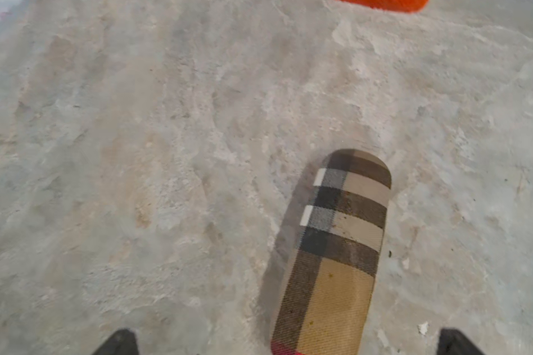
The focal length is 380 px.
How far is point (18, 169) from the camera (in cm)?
35.6
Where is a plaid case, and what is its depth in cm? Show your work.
Position in the image: (332, 265)
Edges: (293, 257), (374, 277)
Size in the image = √((374 - 293)² + (277 - 257)²) = 83 px
Actual size ≈ 5.6 cm
Distance from the camera = focal length × actual size / size in the image = 380 × 5.6 / 83 = 25.6 cm
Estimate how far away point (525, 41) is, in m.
0.406
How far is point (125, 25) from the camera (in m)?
0.450
